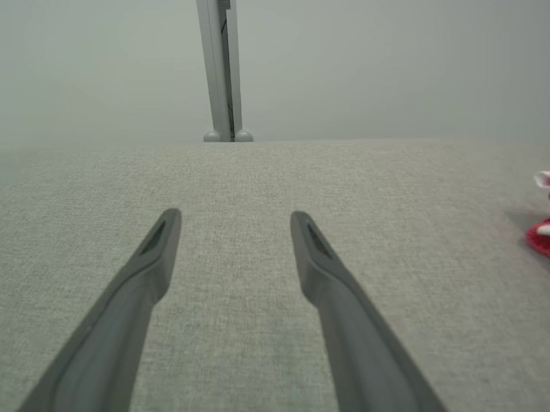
How far are the surface at (78, 356) and the surface at (495, 224) from each other? (Unit: cm) 24.9 centimeters.
Identify whichever of the surface at (78, 356) and the surface at (495, 224) lies farther from the camera. The surface at (495, 224).
Of the surface at (328, 23) and the surface at (519, 112), which has the smaller depth? The surface at (328, 23).
